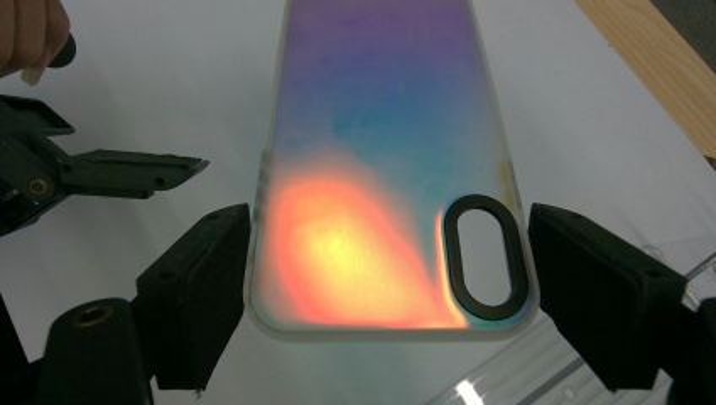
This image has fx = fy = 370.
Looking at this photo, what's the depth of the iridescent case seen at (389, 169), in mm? about 91 mm
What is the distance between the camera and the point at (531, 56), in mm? about 316 mm
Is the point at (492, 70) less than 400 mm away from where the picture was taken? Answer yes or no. yes
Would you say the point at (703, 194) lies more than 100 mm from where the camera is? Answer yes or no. yes
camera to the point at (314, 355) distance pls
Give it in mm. about 244 mm
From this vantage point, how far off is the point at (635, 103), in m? about 0.313 m
